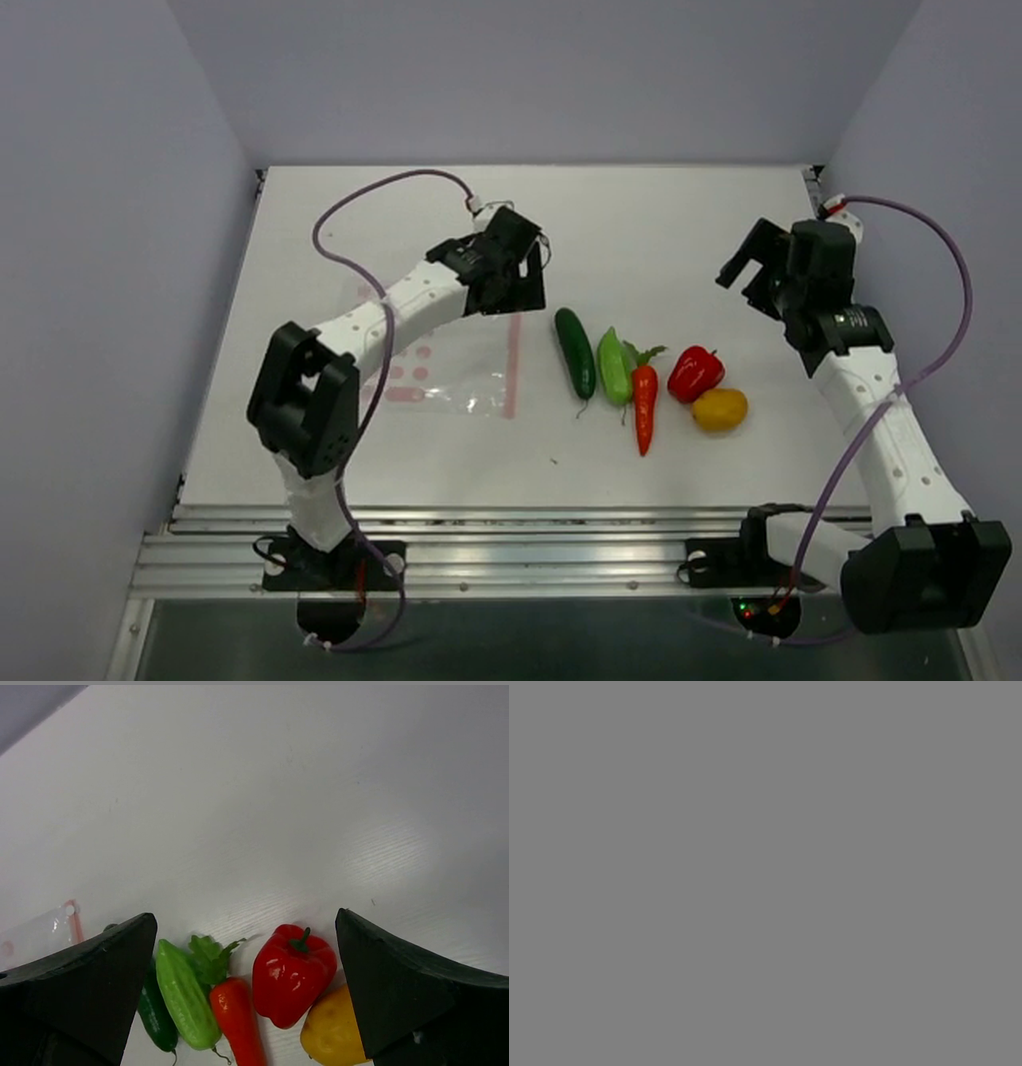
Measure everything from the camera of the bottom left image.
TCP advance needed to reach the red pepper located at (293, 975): 1.2 inches.
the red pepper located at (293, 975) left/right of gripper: Right.
